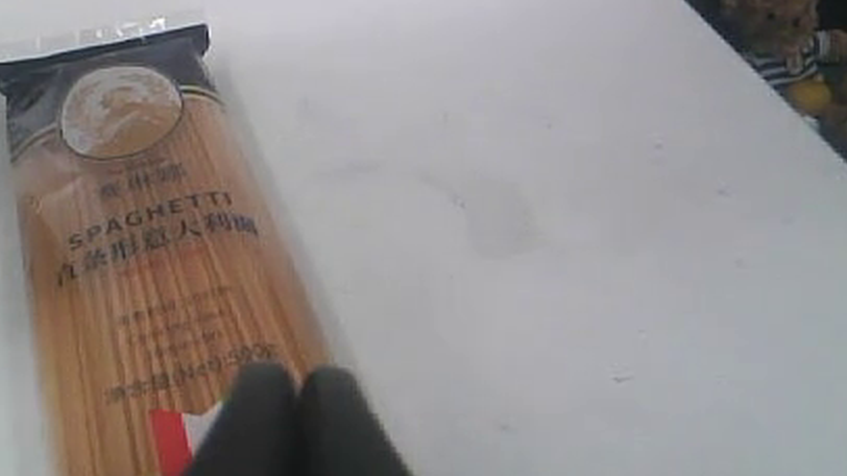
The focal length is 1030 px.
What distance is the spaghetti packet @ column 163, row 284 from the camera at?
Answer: Roughly 33.4cm.
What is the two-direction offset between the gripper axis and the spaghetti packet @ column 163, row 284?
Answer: 4.1cm to the left and 8.0cm down.
